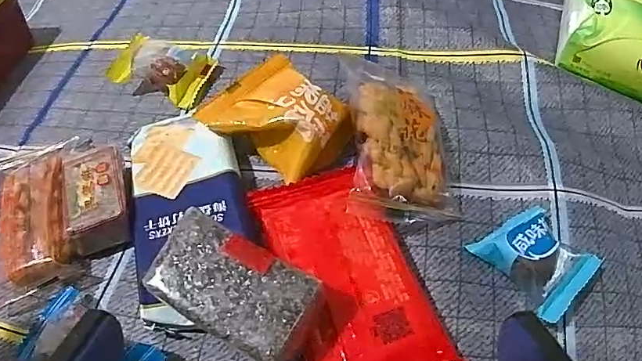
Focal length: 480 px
Can the hand, opened 3 in, get around the small yellow packet at 298,124? (yes/no)
yes
What distance is there between the small yellow packet at 298,124 and the green tissue pack at 637,36?
8.9 in
The small yellow packet at 298,124 — real length?
2.6 in
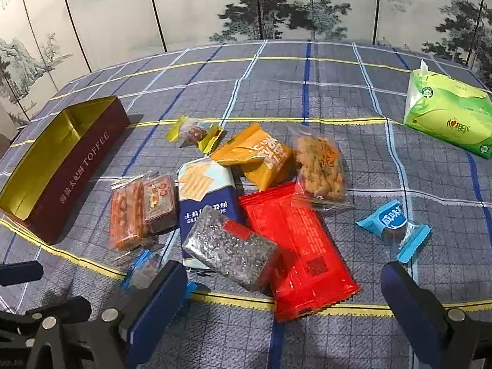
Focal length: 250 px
What distance is there between the green tissue pack at 456,112 and the small blue snack packet at 389,223?
7.3 in
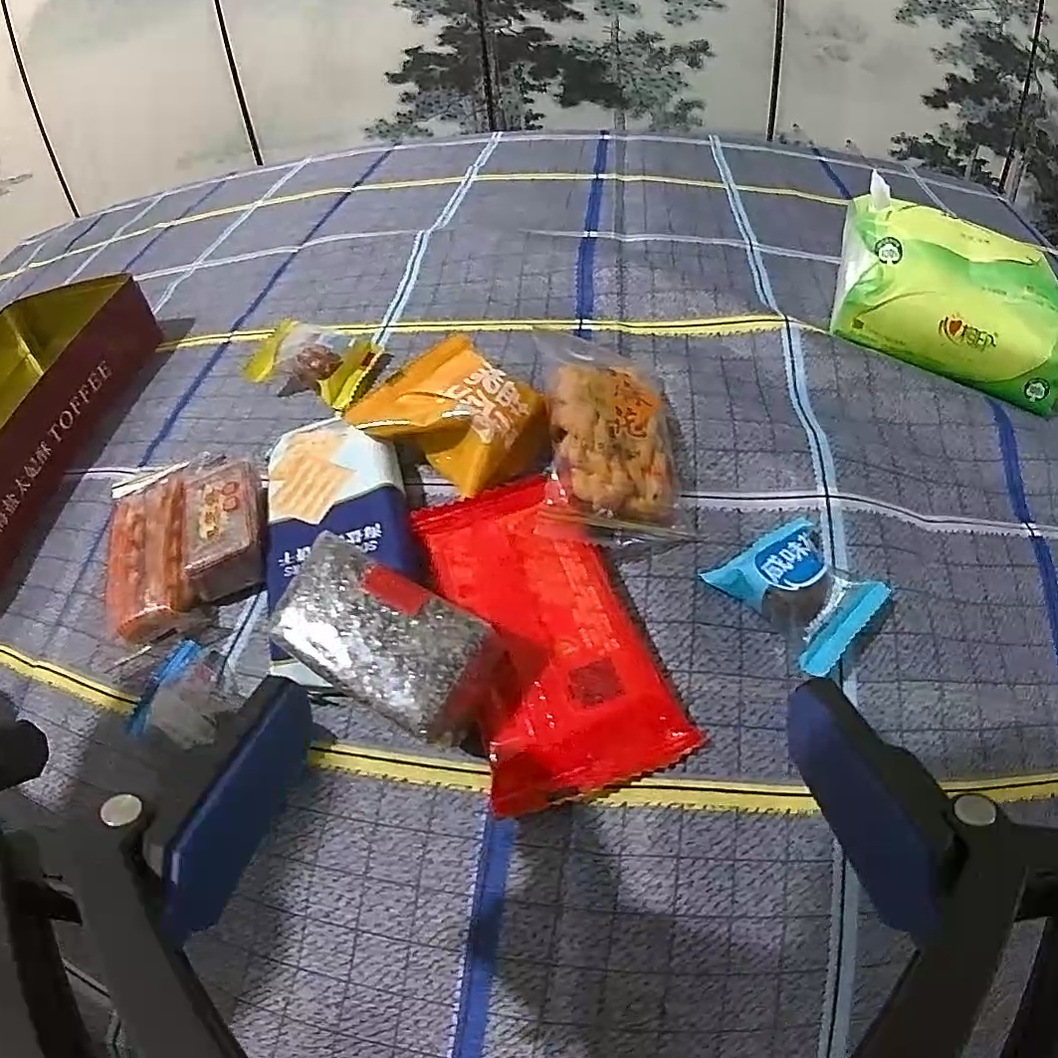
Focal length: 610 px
What distance is there between the green tissue pack at 964,302 and the small blue snack packet at 782,576?
7.3 in
